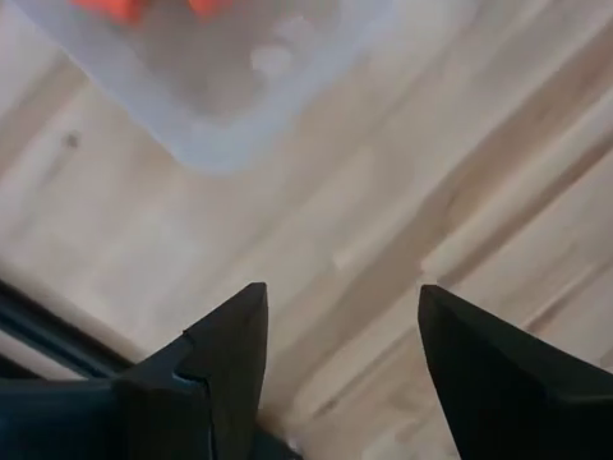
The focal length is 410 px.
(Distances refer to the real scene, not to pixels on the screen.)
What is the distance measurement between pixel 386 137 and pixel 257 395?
24.2cm

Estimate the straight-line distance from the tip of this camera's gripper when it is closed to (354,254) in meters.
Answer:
0.22

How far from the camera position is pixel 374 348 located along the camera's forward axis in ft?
1.20

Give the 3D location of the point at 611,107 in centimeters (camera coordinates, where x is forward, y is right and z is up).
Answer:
(31.6, 23.9, 9.6)

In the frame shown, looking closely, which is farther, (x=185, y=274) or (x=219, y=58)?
(x=185, y=274)

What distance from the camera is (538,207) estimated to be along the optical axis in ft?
1.11

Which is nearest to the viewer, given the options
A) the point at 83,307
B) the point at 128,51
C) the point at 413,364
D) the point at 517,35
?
the point at 128,51

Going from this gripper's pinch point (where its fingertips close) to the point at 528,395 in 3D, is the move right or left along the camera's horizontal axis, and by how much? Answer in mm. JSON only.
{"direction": "right", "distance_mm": 20}

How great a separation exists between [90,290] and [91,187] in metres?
0.08

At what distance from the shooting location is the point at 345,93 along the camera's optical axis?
0.937ft

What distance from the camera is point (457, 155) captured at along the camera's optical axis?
31.3cm

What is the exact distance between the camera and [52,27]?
0.819 ft

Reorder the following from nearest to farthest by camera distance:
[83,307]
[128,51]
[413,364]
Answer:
[128,51] → [83,307] → [413,364]

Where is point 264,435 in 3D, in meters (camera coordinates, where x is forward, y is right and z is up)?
(0.361, -0.036, -0.180)

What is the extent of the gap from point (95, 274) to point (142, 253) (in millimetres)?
38

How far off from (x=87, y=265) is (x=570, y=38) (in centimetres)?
38.8

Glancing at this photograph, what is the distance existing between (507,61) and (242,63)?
0.19 meters

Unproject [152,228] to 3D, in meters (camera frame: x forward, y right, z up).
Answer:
(0.301, -0.111, 0.001)

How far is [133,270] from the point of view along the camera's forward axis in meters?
0.31

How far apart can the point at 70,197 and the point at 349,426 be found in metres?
0.31

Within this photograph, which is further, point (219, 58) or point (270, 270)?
point (270, 270)

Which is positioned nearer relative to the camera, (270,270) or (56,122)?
(56,122)

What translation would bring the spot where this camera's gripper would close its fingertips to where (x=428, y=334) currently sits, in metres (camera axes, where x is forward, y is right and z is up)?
(-0.012, 0.016, -0.005)

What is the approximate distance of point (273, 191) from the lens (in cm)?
30.4

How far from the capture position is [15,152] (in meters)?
0.27

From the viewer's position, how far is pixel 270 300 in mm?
335

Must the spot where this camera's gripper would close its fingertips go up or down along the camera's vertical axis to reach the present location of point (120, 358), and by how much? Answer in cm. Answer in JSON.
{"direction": "down", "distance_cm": 8.3}
